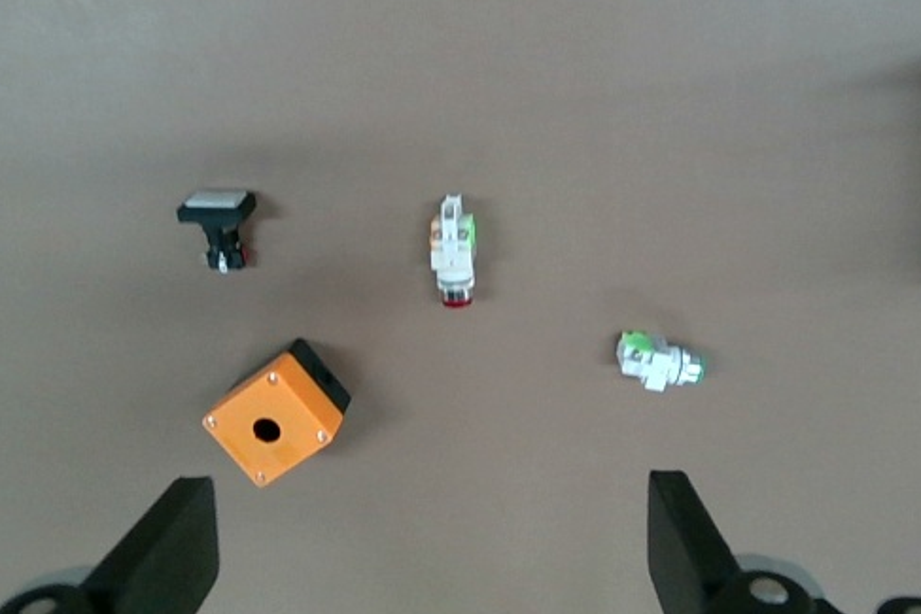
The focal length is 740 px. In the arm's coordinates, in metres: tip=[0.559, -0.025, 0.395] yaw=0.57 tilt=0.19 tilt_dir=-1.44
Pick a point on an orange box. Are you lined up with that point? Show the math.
Orange box: pixel (284, 412)
Going straight down, the gripper lands at: (511, 158)
Error right in the image: about -0.169 m
Error up in the image: about -0.179 m
Image right, in the arm's axes = (cos(yaw), sin(yaw)) = (cos(0.57), sin(0.57)) = (0.842, 0.540)
Image up, in the arm's axes = (-sin(yaw), cos(yaw)) = (-0.540, 0.842)
Move = error right * image right + error up * image up = -0.169 * (0.842, 0.540) + (-0.179) * (-0.540, 0.842) = (-0.046, -0.242) m
New position = tip + move = (0.559, -0.025) + (-0.046, -0.242) = (0.513, -0.267) m
Distance to move = sqrt((-0.046)^2 + (-0.242)^2) = 0.246 m
Lined up (within 0.02 m)? 0.246 >= 0.02, so no
